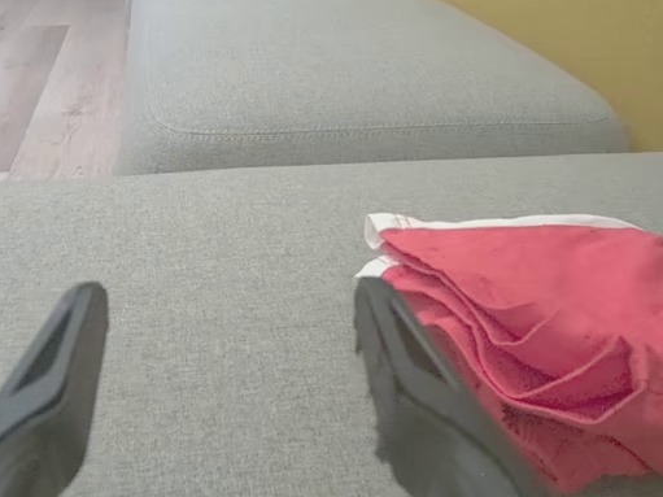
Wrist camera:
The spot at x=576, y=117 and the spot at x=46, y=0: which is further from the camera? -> The spot at x=46, y=0
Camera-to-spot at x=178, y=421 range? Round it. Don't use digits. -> Ten inches
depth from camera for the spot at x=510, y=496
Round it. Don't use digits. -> Three inches
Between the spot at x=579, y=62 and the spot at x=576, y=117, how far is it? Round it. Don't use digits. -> Seven inches
